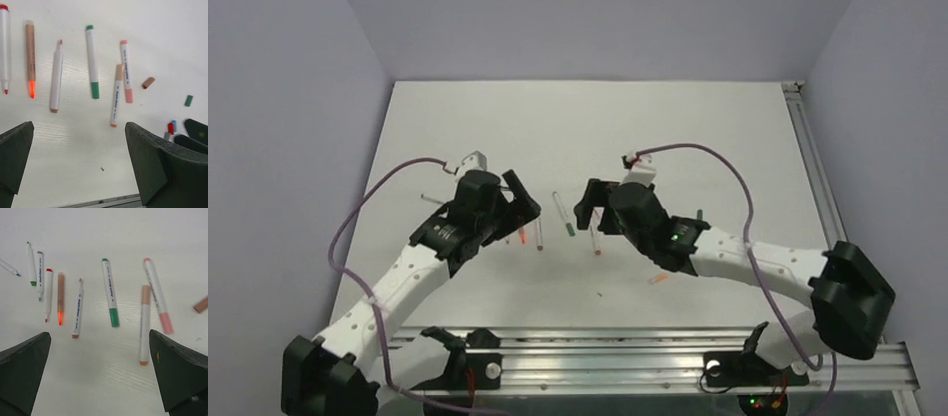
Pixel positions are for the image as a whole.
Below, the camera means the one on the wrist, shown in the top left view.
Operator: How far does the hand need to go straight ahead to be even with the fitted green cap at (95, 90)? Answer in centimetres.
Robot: Around 12.8 centimetres to go.
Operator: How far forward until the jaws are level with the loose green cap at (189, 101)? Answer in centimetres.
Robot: That'd be 21.5 centimetres.
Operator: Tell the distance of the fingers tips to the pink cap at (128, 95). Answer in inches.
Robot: I'd put it at 8.5 inches.
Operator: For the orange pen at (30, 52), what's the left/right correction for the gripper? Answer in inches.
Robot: Best guess: 2.8 inches to the left.
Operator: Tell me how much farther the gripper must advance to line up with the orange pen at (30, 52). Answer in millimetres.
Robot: Around 125 millimetres to go.
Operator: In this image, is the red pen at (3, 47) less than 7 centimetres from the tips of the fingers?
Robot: nope
